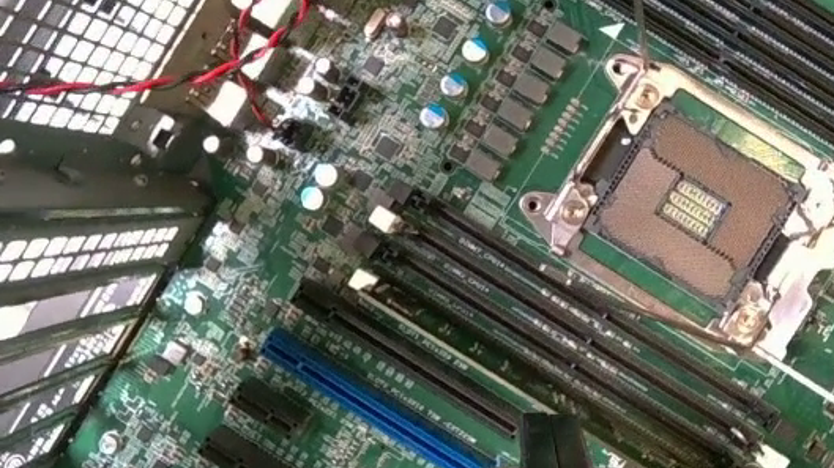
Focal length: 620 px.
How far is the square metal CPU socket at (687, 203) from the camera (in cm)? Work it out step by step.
Actual span ≈ 5.9 cm
Edge pixels: (620, 163), (767, 252)
Span in pixels = sqrt((767 - 620)^2 + (252 - 163)^2) = 172 px
Distance from the camera = focal length * actual span / span in pixels = 620 * 5.9 / 172 = 21.3 cm
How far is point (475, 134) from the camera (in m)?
0.216
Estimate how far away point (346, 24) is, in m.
0.217
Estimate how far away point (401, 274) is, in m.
0.216
